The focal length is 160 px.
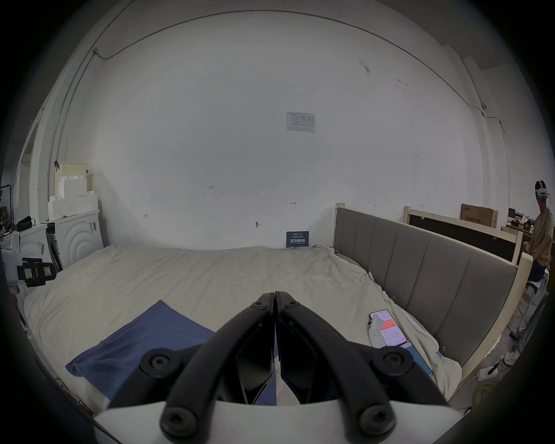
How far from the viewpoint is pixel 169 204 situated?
1.12m

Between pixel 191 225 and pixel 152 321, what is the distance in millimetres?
876

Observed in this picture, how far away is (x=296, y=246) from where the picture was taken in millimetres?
1277

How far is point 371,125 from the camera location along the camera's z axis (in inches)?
44.81

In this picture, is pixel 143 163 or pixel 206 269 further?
pixel 143 163

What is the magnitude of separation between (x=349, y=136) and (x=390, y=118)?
0.59 m

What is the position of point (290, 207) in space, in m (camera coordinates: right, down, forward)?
(0.096, -0.110, 1.218)

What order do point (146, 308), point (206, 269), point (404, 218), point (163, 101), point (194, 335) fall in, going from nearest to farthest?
1. point (194, 335)
2. point (146, 308)
3. point (206, 269)
4. point (163, 101)
5. point (404, 218)

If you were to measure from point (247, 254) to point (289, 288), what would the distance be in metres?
0.47

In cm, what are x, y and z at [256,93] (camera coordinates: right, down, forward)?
(-16.4, -100.4, 102.1)

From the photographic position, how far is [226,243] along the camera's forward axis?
1.22 m

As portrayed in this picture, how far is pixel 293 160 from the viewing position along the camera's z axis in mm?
1155

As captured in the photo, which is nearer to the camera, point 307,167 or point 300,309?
point 300,309

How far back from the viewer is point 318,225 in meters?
1.26

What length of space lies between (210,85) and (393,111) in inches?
67.31

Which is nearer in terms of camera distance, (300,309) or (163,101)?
(300,309)

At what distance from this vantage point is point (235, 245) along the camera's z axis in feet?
4.04

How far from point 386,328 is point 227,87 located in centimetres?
172.0

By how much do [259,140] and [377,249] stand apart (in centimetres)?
103.7

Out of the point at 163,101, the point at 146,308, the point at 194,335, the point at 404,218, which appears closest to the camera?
the point at 194,335

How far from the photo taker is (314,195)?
1.22 m

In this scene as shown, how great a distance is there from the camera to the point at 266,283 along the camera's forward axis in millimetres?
722

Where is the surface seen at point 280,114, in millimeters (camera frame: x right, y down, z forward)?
(18, -819, 1076)
